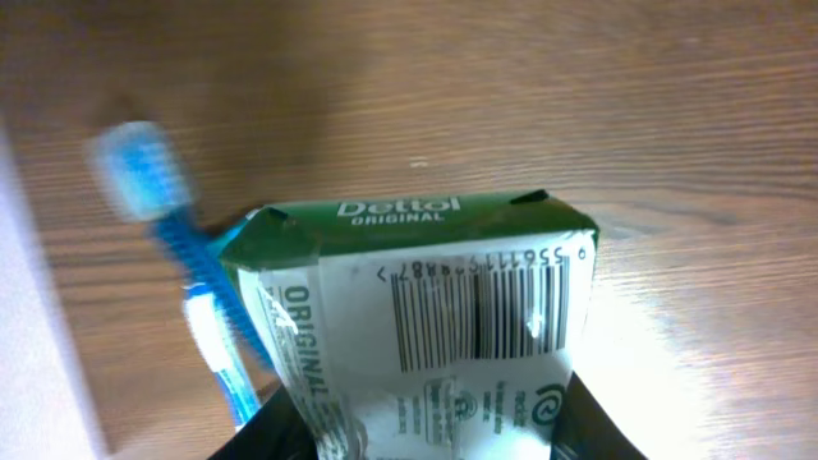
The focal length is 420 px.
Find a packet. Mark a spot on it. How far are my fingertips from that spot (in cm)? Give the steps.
Where the fingertips would meet: at (404, 380), depth: about 9.5 cm
Packet: at (416, 294), depth: about 5.8 cm
Forward = object depth - fingertip depth = 5.8 - 9.5 = -3.7 cm
Right of the fingertips: about 0.2 cm
Down from the fingertips: about -2.6 cm
Distance = sqrt(forward^2 + right^2 + down^2) = sqrt((-3.7)^2 + 0.2^2 + (-2.6)^2) = 4.5 cm
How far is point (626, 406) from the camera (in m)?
0.22
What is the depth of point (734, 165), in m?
0.18
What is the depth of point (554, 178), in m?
0.18
